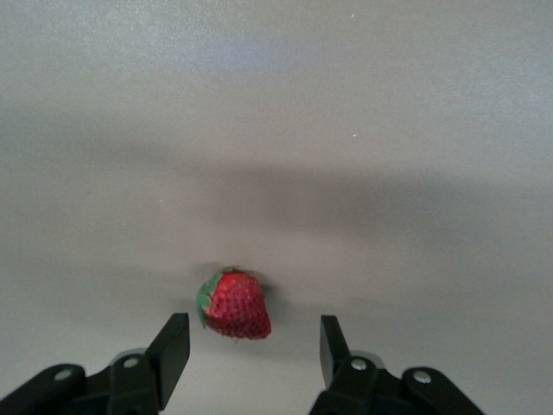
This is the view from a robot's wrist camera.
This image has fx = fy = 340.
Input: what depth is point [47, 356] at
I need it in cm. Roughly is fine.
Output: Estimated at 19 centimetres.
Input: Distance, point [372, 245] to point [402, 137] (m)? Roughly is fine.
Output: ~0.06 metres
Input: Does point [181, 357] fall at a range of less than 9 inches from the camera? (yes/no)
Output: Yes.
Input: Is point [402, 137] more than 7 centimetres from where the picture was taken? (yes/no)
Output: Yes.
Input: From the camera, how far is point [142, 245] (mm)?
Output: Point [142, 245] sits about 173 millimetres away.
